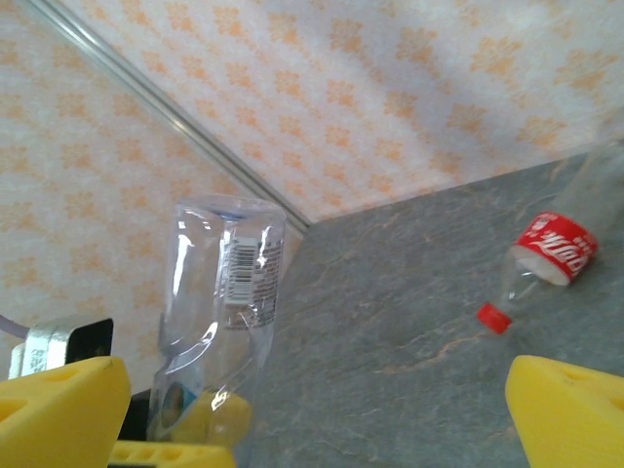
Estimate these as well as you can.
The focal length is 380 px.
1. What is the depth gap between the gripper fingertips and the bottle near (558, 244), along the approach direction only?
It's 9.7 in.
2. For the next grasp on the bottle near (558, 244), shift left or shift right?
Right, that's it.
3. From the fingertips, how far forward (along the gripper axis) is the red cap?
Around 9.1 in to go.
4. Which way is the red cap, left or right of the gripper jaws?
Right, that's it.
